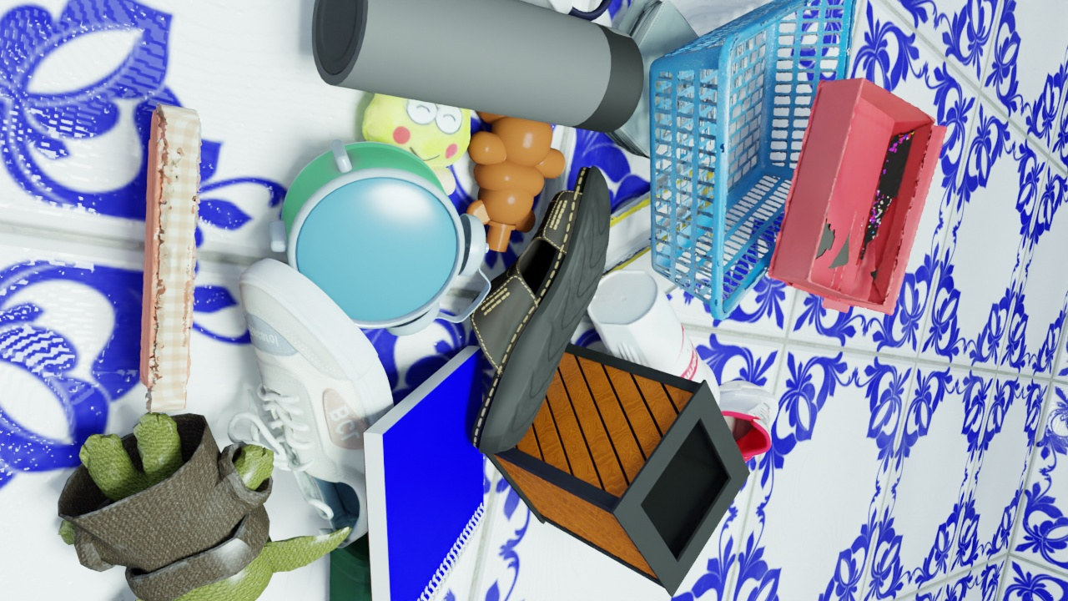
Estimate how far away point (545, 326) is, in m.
0.636
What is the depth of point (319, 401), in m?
0.492
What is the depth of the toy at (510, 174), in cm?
65.4
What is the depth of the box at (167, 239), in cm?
47.2
